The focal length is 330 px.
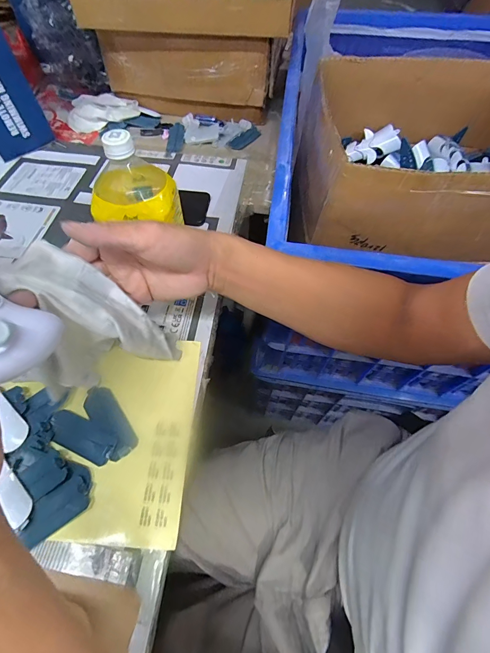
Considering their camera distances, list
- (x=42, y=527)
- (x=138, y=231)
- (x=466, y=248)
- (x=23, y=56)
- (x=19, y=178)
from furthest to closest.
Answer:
(x=23, y=56), (x=19, y=178), (x=466, y=248), (x=42, y=527), (x=138, y=231)

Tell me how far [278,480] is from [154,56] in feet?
2.551

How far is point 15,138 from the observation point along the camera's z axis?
56.4 centimetres

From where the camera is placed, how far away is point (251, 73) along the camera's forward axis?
0.579 metres

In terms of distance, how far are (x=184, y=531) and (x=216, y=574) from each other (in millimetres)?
71

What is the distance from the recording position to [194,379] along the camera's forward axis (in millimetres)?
406

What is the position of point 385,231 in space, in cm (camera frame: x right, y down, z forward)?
(17.3, -12.2, 40.8)

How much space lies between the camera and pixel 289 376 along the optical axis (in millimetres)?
750

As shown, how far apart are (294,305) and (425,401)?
21.62 inches

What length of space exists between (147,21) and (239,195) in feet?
1.095

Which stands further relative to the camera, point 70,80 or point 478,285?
point 70,80

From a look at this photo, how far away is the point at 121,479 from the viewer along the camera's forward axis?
13.70 inches

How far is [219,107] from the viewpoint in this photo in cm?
65.2

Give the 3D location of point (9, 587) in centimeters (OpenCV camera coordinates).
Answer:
(-11.5, 12.5, 17.3)

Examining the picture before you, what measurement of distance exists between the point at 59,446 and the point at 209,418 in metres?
0.734

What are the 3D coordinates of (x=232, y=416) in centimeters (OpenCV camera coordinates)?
(-4.4, 27.4, 109.4)

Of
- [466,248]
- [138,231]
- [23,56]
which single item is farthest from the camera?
[23,56]

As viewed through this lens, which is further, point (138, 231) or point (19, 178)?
point (19, 178)

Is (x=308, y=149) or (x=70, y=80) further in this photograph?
(x=70, y=80)

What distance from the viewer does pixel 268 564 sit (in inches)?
17.90

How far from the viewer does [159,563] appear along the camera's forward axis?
0.327m

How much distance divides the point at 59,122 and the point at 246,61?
42.9 centimetres

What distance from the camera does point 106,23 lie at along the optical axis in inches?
19.87
